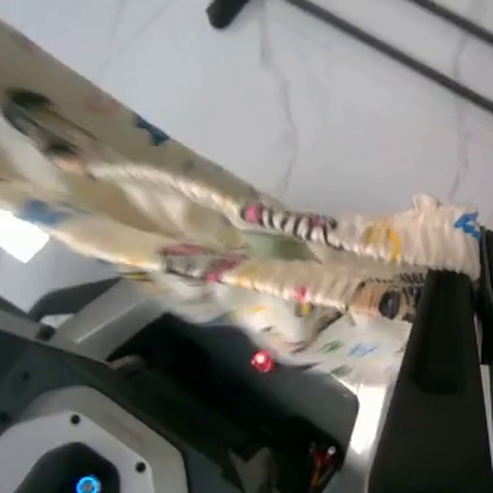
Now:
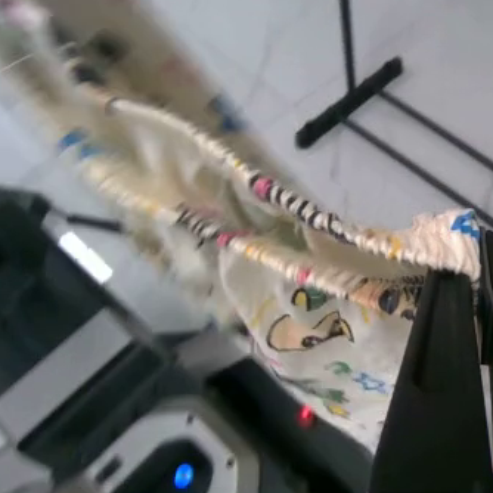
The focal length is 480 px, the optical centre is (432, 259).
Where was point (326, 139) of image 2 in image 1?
[249, 12]
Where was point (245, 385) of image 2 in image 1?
[187, 335]
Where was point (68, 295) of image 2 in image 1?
out of view
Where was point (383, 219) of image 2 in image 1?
[334, 106]
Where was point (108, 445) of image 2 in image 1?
out of view
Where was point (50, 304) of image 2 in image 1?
out of view
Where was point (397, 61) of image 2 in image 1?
out of view
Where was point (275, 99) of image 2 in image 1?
out of view
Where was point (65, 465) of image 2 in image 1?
out of view
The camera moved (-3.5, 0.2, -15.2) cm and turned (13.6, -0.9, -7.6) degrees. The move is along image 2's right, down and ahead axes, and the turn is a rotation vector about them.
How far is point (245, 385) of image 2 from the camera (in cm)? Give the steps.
In image 1: (187, 335)
Lens distortion: small
Corrected for the turn = (187, 335) rotated by (-13.6, 0.9, 7.6) degrees = (166, 422)
Parallax in x = 166 − 245 = -79 px
Pixels from centre = 166 − 432 = -266 px
Depth = (focal length × move right − pixels from centre × move ahead) / parallax = (480 × (-3.5) − (-266) × (-15.2)) / (-79) = (-1680 − 4043.2) / (-79) = -5723.2 / (-79) = 72.4 cm
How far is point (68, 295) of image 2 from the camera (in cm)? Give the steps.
In image 1: out of view, so can't triangulate
Estimated depth ≈ 49.8 cm
